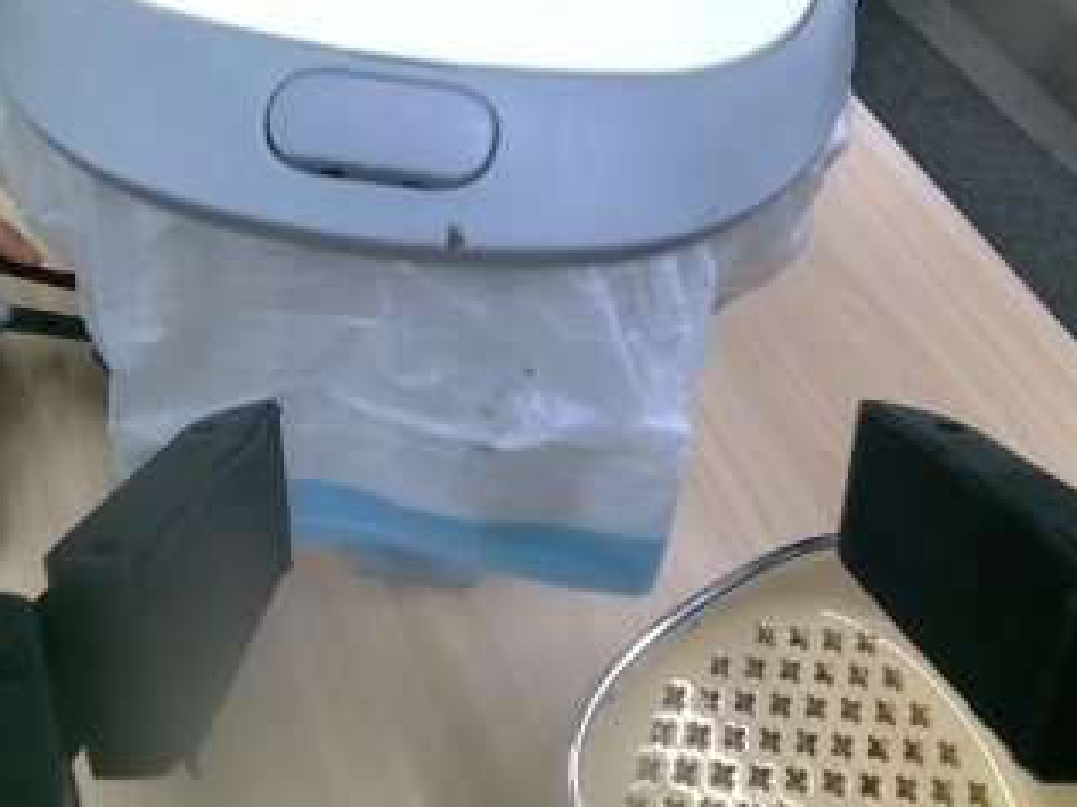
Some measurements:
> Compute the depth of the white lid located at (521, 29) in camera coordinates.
Approx. 143 mm.
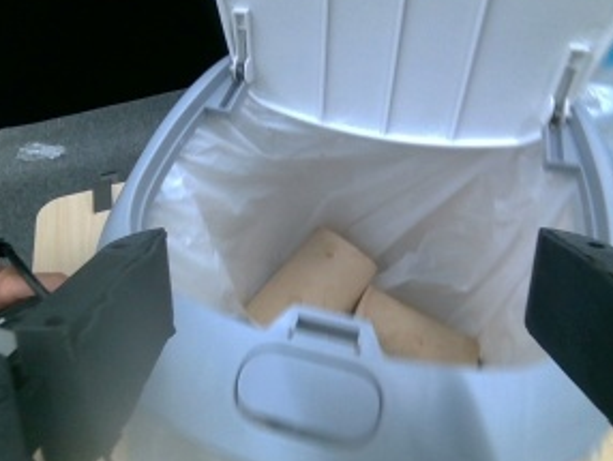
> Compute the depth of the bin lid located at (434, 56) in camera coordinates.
Approx. 206 mm.
